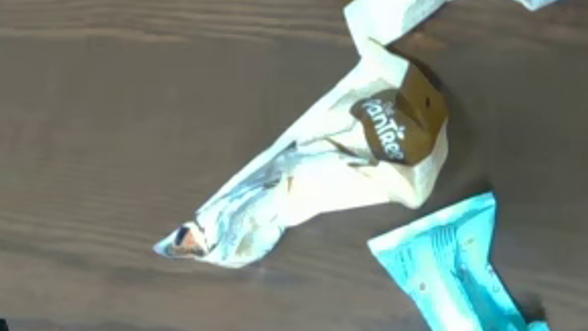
### Give me the direct distance from the spot at pixel (353, 287) to the spot at pixel (363, 177). (in centimetres) Digits only.
7.9

### how far away is the spot at pixel (550, 100) from the spot at pixel (128, 13)
(in centimetres) Digits only.
36.5

### If you measured from the camera, would the spot at pixel (353, 287) or the spot at pixel (128, 13) be closer?
spot at pixel (353, 287)

### is the spot at pixel (272, 240) closer than 70 centimeters to the camera
Yes

### Less than 30 centimeters from the camera: is that where the spot at pixel (363, 177) is?
No

### How far away from the viewer does the spot at pixel (132, 55) sit, in centimetres? Digits only.
57.1

### How far into the scene is the spot at pixel (550, 100), counting from the camera, in centimetres? Digits only.
44.6

